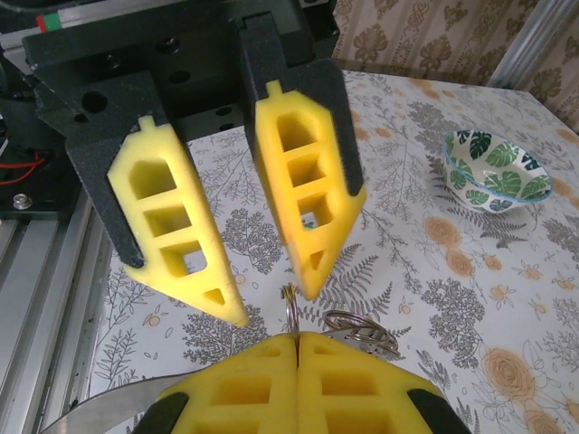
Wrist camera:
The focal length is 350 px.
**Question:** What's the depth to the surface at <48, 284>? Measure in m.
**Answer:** 0.261

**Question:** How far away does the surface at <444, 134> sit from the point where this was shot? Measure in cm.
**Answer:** 51.9

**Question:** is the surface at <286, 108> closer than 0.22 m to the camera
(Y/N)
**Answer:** Y

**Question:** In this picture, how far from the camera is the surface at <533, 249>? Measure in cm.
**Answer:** 38.6

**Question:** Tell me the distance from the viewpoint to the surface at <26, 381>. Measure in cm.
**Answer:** 21.8

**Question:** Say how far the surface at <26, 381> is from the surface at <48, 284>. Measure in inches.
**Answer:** 2.7

